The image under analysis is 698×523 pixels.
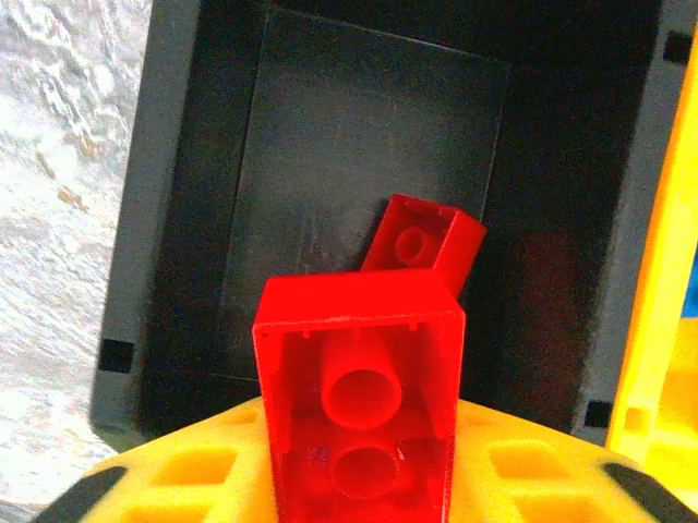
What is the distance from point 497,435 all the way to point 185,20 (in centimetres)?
9.9

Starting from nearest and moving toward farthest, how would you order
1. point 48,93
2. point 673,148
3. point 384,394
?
point 384,394, point 673,148, point 48,93

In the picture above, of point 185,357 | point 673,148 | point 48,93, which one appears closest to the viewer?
point 673,148

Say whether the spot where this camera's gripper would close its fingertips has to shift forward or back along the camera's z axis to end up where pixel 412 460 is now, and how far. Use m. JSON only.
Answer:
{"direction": "back", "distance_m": 0.021}

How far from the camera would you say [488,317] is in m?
0.156

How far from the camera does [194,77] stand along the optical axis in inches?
3.62

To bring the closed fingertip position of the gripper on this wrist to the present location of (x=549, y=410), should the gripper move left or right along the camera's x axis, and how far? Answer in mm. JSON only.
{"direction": "right", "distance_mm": 51}

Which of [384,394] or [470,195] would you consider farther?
[470,195]

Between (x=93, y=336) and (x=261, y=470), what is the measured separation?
13.0cm

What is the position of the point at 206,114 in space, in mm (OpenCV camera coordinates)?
(-37, -37, 106)

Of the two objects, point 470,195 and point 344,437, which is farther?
point 470,195

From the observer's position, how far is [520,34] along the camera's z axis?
152 millimetres

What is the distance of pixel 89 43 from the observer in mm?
155

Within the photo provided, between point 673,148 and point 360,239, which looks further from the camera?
point 360,239

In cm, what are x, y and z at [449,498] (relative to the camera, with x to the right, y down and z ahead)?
(1.7, 4.1, 7.4)

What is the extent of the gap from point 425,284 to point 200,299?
3.33 inches

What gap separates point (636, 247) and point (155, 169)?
0.111 m

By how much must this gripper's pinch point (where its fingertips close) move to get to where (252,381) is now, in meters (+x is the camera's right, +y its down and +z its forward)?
(-0.041, 0.012, 0.075)

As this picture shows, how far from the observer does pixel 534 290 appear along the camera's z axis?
13.1 cm

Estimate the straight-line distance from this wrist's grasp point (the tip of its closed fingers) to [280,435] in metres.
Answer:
0.029

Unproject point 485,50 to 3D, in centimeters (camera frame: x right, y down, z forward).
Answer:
(5.2, -8.3, 16.6)

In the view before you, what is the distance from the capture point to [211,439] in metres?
0.072

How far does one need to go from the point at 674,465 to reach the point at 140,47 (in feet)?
0.908

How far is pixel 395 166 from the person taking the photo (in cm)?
17.0

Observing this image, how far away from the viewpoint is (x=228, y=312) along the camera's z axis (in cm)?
16.5

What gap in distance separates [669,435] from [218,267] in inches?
8.17

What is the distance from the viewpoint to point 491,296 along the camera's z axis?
0.513ft
